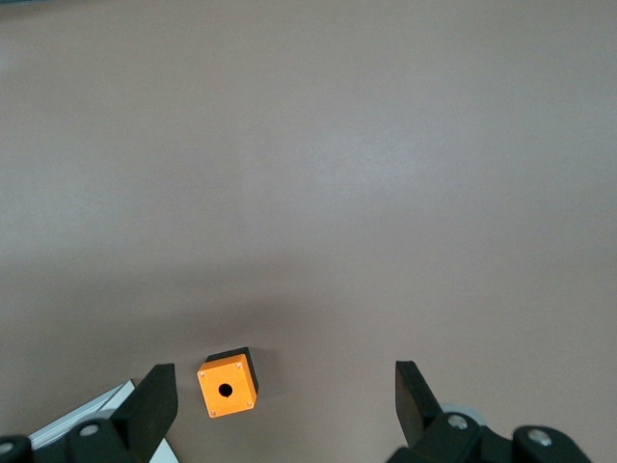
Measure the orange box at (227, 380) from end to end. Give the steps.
Actual size ≈ 9.8 cm
Edges: (221, 353), (235, 412)
Size in the image = √((235 - 221)² + (412 - 353)²) = 61 px
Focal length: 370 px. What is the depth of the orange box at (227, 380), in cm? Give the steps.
Distance = focal length · actual size / size in the image = 370 · 9.8 / 61 = 59.4 cm
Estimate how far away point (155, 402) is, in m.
0.130
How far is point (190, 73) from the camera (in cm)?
59.7
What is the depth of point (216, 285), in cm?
62.7
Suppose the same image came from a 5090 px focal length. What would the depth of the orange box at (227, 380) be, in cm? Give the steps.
Distance = focal length · actual size / size in the image = 5090 · 9.8 / 61 = 817.7 cm
